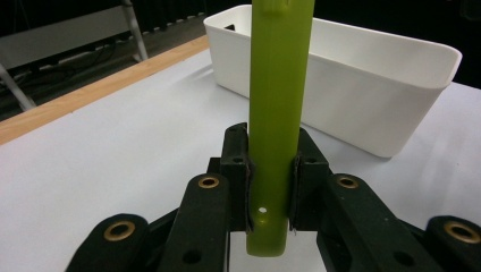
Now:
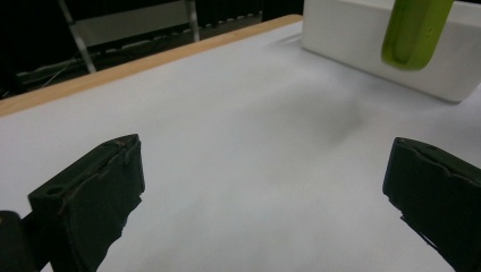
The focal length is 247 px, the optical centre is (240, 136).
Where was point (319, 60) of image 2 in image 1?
[234, 102]
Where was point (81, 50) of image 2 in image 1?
[0, 74]
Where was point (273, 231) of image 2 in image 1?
out of view
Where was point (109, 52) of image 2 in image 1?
[43, 69]
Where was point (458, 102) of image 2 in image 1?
[389, 158]
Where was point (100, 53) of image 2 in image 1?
[31, 72]
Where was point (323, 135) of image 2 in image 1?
hidden
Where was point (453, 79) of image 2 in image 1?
[379, 135]
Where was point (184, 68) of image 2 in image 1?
[59, 134]
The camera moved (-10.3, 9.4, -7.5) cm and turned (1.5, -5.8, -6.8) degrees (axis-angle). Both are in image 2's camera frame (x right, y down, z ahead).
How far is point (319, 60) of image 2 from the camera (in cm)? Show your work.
Match in image 1: (234, 102)
Lens distortion: small
With the camera's turn undone = (234, 102) rotated by (-1.5, 5.8, 6.8) degrees = (263, 109)
Disparity in x = 263 - 319 = -56 px
Pixels from centre = 263 - 240 = 23 px
Depth = (focal length * move right - pixels from centre * move ahead) / disparity = (247 * (-10.3) - 23 * (-7.5)) / (-56) = (-2544.1 - (-172.5)) / (-56) = -2371.6 / (-56) = 42.4 cm
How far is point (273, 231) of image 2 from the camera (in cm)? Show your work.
Match in image 1: out of view, so can't triangulate
Estimated depth ≈ 19.5 cm
